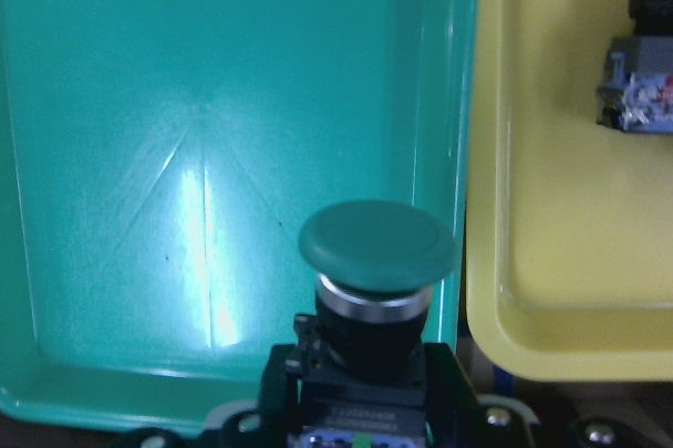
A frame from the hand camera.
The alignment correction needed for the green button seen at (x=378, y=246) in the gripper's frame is 0.3cm right and 4.6cm up.
